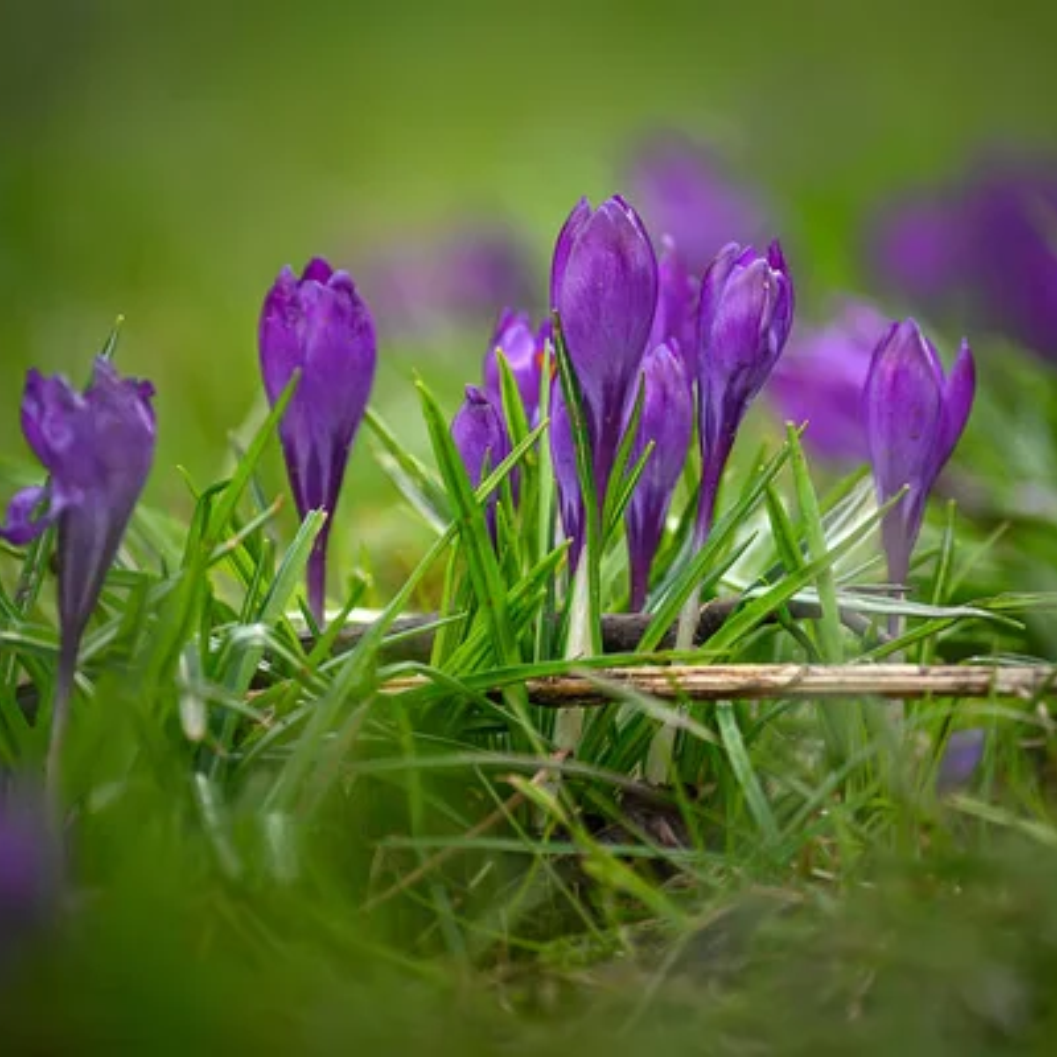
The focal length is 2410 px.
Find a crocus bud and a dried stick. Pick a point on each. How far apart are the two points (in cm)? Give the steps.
Crocus bud: pixel (323, 389), depth ≈ 60.6 cm
Dried stick: pixel (865, 680), depth ≈ 56.7 cm
Gap across the image ≈ 14.9 cm
Depth gap = 60.6 − 56.7 = 3.9 cm
Total distance = √(gap across the image² + depth gap²) = √(14.9² + 3.9²) = 15.4 cm
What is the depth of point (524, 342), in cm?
65.4
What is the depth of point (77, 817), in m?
0.546
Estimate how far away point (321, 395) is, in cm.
60.7
